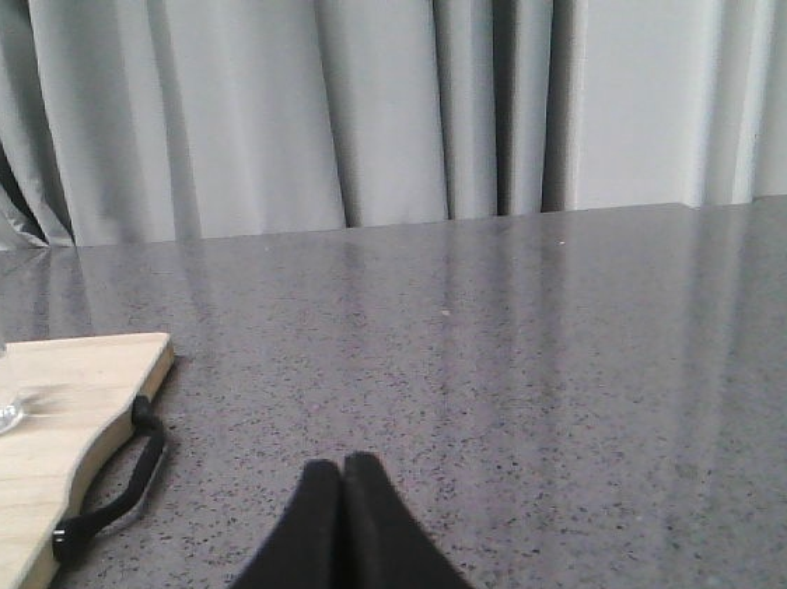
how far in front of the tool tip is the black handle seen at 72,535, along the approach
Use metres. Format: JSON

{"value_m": 0.112}

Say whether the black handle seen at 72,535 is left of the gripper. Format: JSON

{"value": true}

